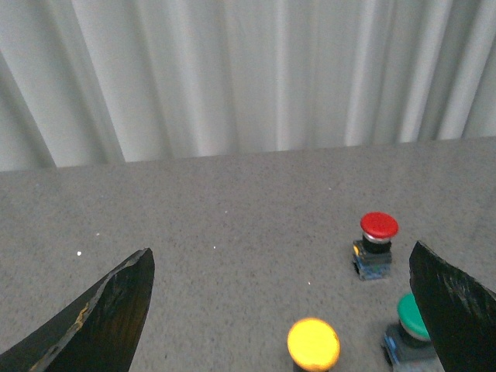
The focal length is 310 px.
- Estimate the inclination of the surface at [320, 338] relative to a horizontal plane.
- 4°
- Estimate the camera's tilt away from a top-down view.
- 55°
